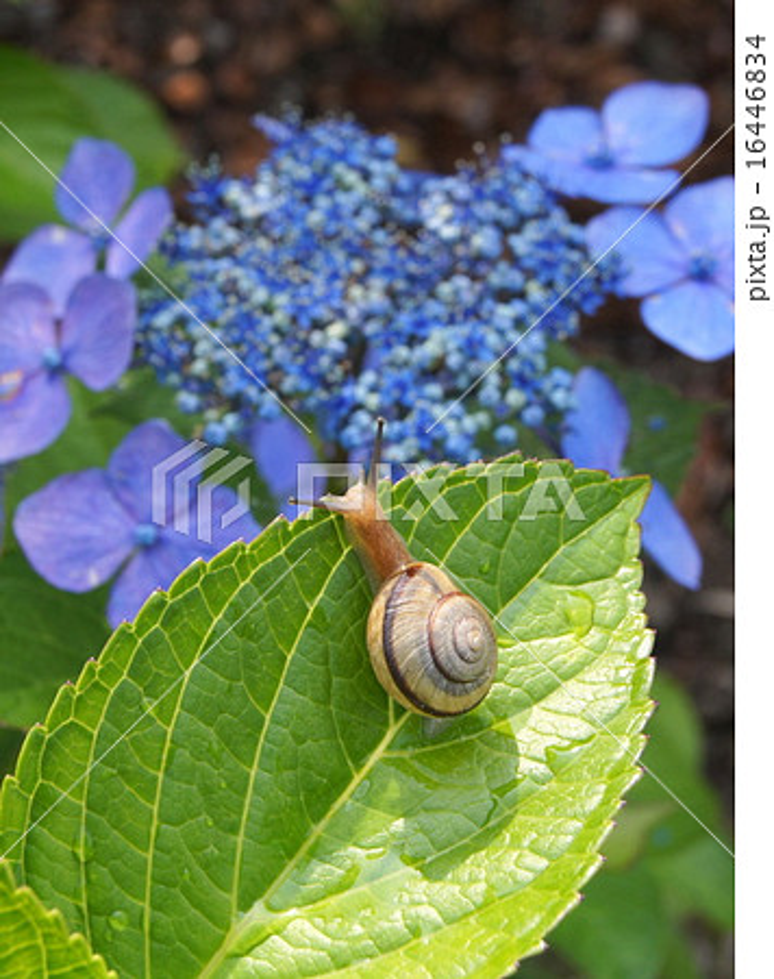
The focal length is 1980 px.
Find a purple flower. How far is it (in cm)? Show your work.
Position in the image: (127, 523)
Endpoints: (22, 547), (235, 499)
Apparent size = √((235 - 22)² + (547 - 499)²) = 218 px
Actual size ≈ 3.8 cm
Distance from the camera = focal length · actual size / apparent size = 1980 · 3.8 / 218 = 34.5 cm
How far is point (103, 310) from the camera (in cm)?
34.7
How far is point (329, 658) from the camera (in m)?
0.302
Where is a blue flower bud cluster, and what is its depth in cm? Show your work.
Position in the image: (370, 294)
Endpoints: (148, 290), (592, 307)
Apparent size = √((592 - 148)² + (307 - 290)²) = 444 px
Actual size ≈ 7.8 cm
Distance from the camera = focal length · actual size / apparent size = 1980 · 7.8 / 444 = 34.8 cm
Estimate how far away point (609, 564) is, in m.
0.308
